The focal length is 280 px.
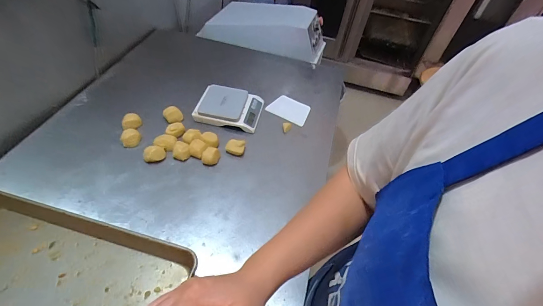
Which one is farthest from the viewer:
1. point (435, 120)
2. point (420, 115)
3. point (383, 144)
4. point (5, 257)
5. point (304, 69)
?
point (304, 69)

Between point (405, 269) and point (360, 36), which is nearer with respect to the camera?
point (405, 269)

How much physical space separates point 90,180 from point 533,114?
0.781 meters

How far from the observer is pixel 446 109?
23.6 centimetres

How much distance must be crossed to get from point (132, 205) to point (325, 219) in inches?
18.75

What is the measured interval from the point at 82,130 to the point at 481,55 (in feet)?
3.048

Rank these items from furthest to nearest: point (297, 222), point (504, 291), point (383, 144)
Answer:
point (297, 222) → point (383, 144) → point (504, 291)

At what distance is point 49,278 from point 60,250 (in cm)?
5.3

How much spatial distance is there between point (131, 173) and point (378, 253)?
0.644 meters

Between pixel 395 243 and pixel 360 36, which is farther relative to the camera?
pixel 360 36

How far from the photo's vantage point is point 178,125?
78.0cm

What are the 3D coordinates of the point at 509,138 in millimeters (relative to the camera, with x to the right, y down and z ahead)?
(159, -10, 188)

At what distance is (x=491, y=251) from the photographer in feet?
0.553

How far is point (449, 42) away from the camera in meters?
1.808

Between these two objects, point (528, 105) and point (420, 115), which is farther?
point (420, 115)

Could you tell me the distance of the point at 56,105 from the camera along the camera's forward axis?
2.859ft

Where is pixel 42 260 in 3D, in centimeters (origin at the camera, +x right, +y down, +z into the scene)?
(-44.2, 20.7, 54.3)

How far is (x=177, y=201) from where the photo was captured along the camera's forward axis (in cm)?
66.5

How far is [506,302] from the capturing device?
153mm

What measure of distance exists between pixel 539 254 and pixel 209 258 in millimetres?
548

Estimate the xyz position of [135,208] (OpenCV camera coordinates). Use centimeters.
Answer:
(-30.9, 12.6, 64.3)

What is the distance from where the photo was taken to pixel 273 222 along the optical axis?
0.647 m

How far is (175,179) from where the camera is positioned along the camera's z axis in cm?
70.1
